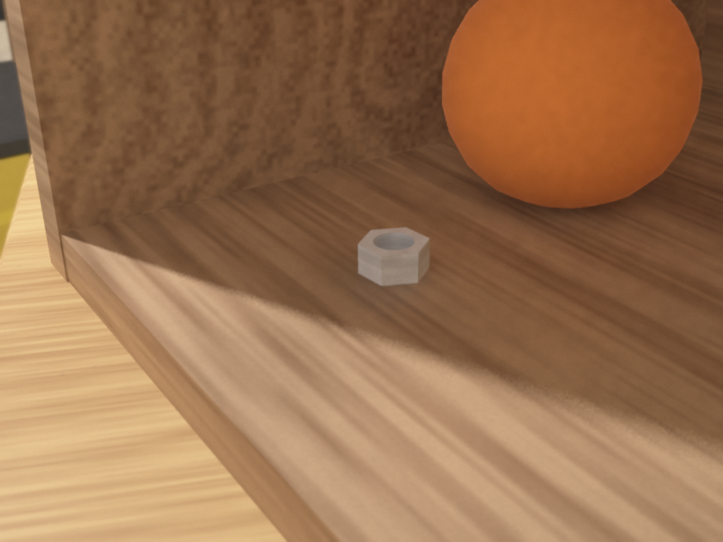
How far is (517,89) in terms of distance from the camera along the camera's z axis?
0.830ft

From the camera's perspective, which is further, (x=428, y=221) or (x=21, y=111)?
(x=21, y=111)

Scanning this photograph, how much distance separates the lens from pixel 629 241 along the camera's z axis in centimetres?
26.8

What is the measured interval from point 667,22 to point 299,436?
0.148 meters

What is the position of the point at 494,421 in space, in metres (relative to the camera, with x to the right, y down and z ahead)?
(0.026, 0.030, 0.194)

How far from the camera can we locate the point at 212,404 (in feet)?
0.666

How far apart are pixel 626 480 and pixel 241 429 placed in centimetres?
7.3

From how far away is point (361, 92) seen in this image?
317mm

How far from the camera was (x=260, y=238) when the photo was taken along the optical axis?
0.273 m

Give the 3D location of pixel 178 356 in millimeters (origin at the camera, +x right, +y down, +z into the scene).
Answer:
(-40, 19, 218)

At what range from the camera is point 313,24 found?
0.298 metres

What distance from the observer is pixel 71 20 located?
259 mm

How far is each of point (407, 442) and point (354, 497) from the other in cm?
1.9

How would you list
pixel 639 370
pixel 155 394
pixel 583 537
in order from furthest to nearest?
1. pixel 155 394
2. pixel 639 370
3. pixel 583 537

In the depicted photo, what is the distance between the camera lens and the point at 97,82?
0.269 m

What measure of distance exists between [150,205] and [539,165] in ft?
0.373

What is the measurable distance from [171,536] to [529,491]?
6.8cm

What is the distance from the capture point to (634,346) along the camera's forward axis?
8.58 inches

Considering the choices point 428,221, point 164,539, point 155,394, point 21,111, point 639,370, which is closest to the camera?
point 164,539

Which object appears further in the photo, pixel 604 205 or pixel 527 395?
pixel 604 205

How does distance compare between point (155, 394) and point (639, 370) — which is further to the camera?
point (155, 394)

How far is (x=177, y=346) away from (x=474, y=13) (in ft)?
0.407

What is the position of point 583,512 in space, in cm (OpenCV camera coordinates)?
(3.8, 4.1, 16.9)
